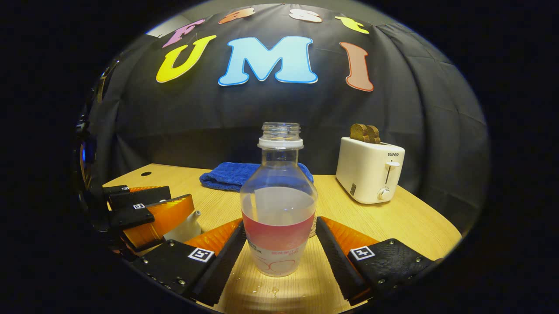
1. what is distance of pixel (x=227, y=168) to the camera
44.7 centimeters
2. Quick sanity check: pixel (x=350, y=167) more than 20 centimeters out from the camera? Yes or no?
Yes
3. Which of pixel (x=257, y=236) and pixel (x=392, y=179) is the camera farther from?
Pixel (x=392, y=179)
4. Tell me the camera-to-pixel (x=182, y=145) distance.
49.5 centimeters
